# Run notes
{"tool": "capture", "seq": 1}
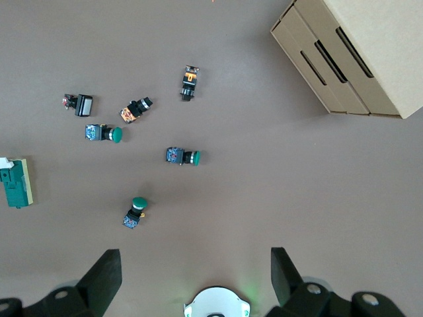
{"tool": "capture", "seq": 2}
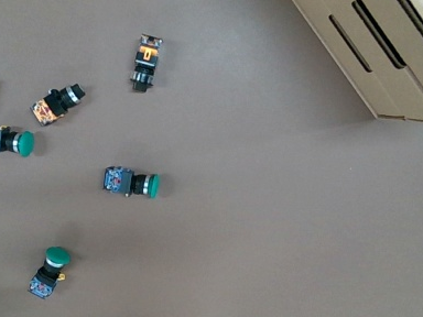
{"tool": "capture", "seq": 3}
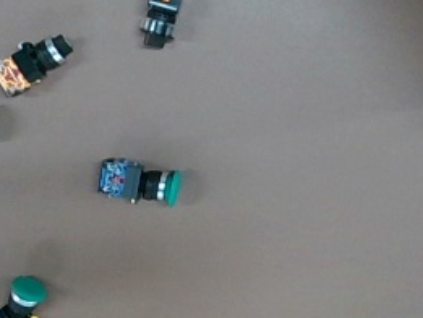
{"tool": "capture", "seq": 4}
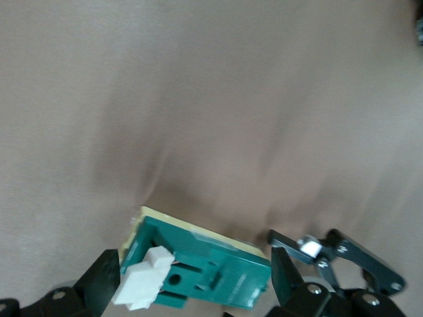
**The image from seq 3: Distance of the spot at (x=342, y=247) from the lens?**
It's about 65.8 cm away.

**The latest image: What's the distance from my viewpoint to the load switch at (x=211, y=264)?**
Estimated at 18.7 cm.

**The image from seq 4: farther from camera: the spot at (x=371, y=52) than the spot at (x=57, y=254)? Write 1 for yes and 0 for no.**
1

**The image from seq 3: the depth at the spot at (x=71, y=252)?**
65.9 cm or so.

